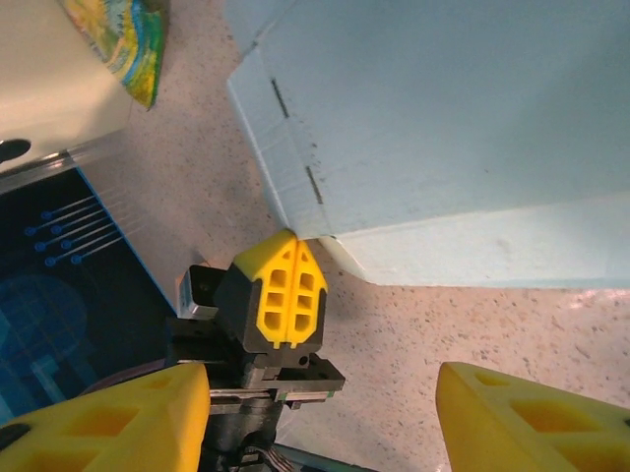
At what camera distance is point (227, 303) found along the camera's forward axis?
0.223 m

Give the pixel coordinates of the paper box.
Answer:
(443, 129)

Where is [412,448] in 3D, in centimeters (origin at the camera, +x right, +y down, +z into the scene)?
(7.7, 16.7, 30.6)

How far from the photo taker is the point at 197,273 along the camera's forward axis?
0.294 metres

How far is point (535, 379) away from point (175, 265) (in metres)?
0.498

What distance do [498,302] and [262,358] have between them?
0.121 metres

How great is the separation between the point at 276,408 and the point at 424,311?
104 mm

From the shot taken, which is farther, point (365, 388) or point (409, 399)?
point (365, 388)

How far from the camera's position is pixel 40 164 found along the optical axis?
777mm

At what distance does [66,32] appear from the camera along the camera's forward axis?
0.327 meters

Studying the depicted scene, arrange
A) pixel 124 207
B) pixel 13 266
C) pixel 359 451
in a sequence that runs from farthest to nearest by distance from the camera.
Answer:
pixel 13 266
pixel 124 207
pixel 359 451

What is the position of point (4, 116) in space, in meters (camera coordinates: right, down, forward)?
(-0.248, -0.098, 0.304)

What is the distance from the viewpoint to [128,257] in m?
0.806

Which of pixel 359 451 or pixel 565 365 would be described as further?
pixel 359 451

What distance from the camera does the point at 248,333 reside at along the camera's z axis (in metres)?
0.201

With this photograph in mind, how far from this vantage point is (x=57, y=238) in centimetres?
76.1

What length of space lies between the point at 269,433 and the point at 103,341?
633 millimetres

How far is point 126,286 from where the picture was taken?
2.569ft
